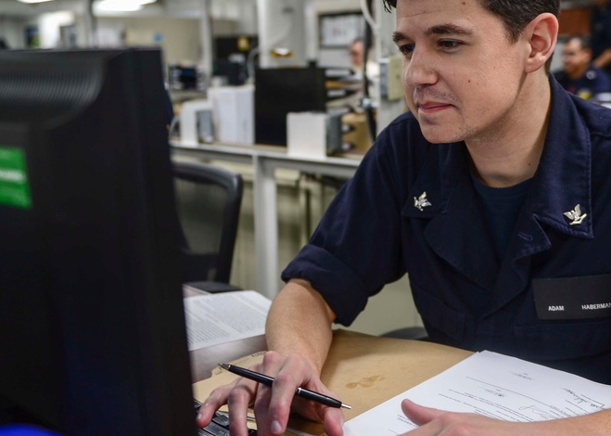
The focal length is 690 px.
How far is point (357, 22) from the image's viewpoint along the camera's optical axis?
8.48m

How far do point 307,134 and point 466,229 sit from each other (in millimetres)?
1786

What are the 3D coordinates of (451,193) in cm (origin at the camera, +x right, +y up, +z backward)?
(24, 4, -115)

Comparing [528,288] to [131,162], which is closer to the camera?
[131,162]

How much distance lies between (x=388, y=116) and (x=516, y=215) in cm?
139

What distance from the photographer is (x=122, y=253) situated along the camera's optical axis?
423 millimetres

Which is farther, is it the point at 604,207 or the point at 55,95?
the point at 604,207

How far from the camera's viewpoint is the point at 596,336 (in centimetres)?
103

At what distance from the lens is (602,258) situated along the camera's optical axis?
3.33ft

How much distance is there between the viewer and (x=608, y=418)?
0.68 m

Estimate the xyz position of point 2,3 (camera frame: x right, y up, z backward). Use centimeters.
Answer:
(-587, 417, -1394)

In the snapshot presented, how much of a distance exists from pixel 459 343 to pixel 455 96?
41cm

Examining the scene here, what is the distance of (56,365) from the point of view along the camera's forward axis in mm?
496

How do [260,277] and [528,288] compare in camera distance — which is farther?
[260,277]

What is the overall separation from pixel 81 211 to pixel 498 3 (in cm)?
79

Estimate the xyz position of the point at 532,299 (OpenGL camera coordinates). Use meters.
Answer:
(0.35, -0.13, -1.04)

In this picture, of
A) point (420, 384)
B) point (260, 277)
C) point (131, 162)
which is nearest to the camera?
point (131, 162)

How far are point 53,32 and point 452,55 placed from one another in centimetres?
1502

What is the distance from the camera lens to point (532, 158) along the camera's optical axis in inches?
44.3

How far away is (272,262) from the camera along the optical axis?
3105mm

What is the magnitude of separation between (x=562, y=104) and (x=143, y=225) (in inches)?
35.0

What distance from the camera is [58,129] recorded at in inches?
16.4

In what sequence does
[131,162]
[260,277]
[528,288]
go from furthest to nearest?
[260,277] > [528,288] > [131,162]
